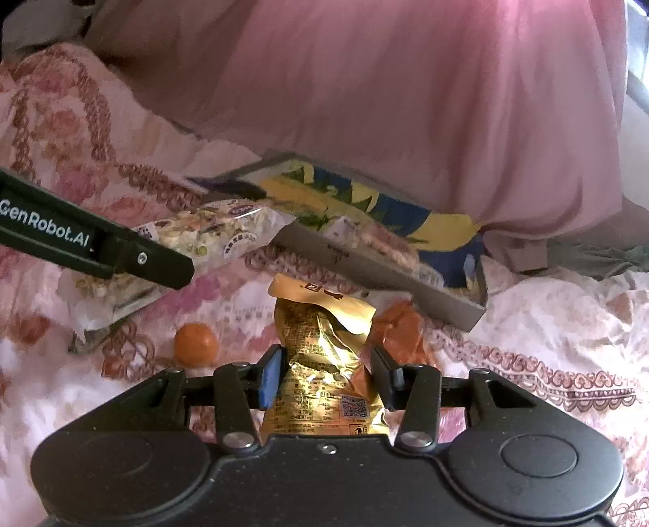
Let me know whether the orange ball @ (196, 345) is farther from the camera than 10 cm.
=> Yep
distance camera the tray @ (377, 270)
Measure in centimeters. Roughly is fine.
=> Around 30 cm
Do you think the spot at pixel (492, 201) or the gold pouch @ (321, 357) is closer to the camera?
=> The gold pouch @ (321, 357)
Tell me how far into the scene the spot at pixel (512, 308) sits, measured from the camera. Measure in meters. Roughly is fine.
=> Around 0.34 m
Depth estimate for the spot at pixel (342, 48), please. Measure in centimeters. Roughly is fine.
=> Around 50 cm
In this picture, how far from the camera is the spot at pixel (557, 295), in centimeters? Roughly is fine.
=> Around 37 cm
